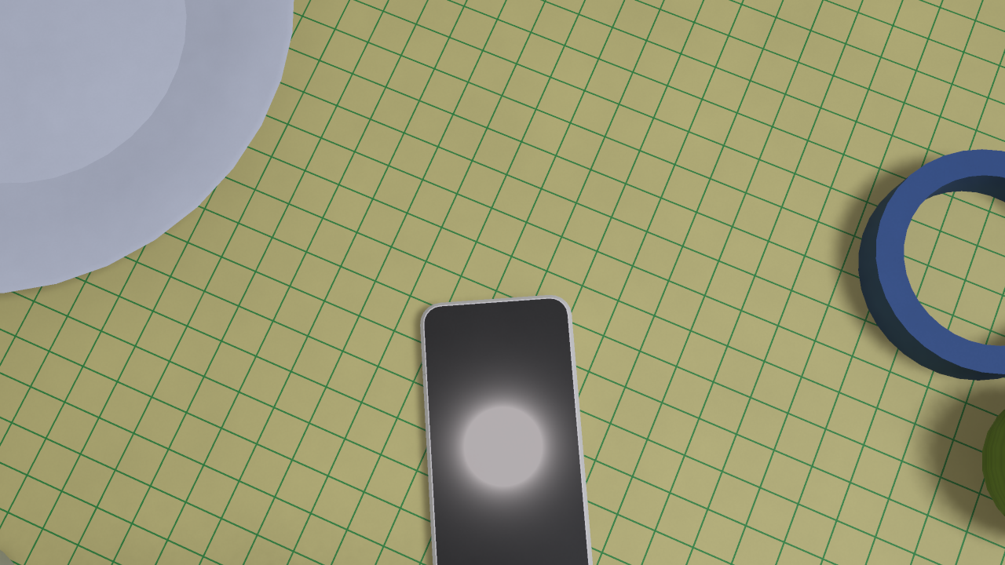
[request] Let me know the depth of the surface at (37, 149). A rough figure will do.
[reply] Maybe 484 mm.
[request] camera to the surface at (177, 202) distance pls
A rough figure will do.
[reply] 459 mm, roughly.
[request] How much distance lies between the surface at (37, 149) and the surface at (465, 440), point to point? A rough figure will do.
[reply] Around 246 mm.
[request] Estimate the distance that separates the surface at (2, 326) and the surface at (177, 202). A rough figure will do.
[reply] Best guess: 101 mm.
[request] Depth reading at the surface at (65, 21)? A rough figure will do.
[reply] Approximately 497 mm.
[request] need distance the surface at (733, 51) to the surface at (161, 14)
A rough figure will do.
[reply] Around 278 mm, point to point.
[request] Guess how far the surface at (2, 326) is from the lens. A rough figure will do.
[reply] Looks like 471 mm.
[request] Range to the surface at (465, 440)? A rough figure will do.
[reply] Depth: 448 mm.
